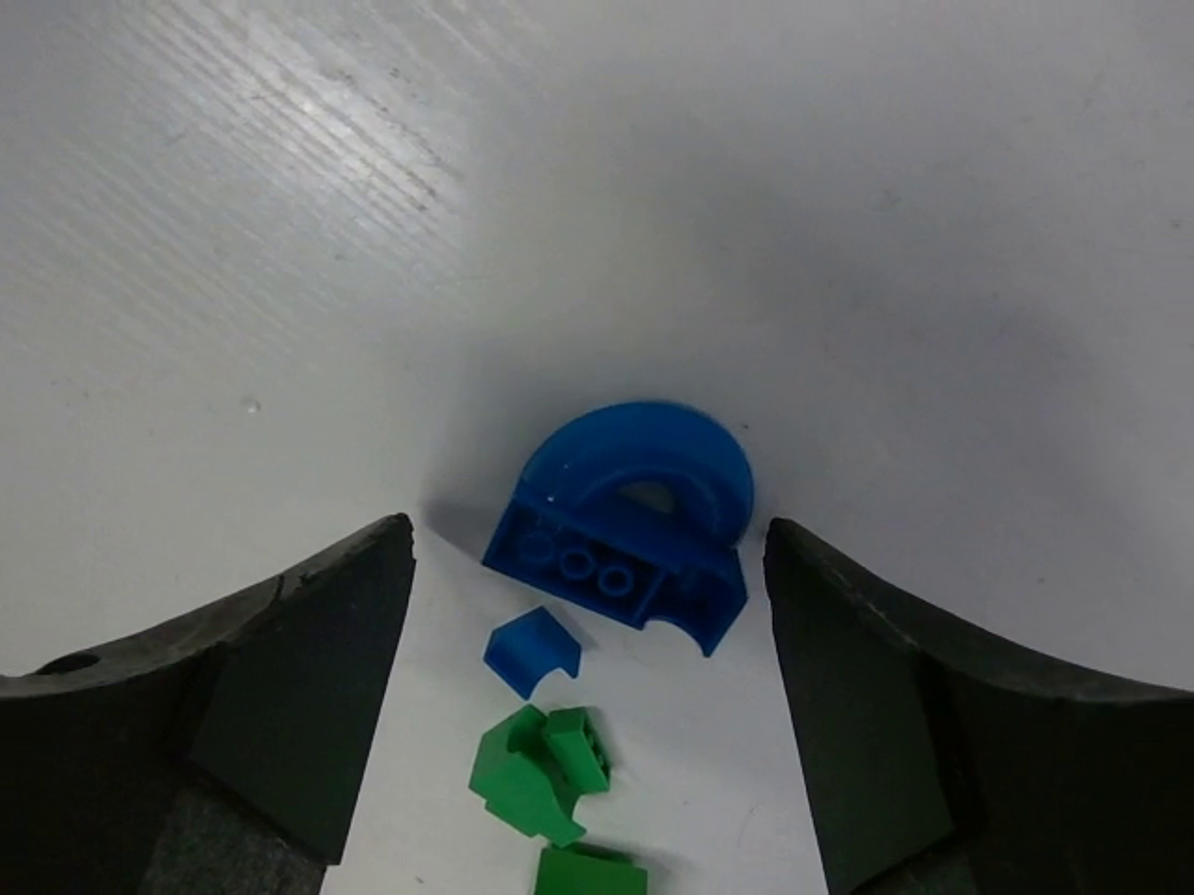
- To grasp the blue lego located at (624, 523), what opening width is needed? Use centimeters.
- 4.4 centimeters
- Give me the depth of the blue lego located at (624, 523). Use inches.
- 5.5 inches
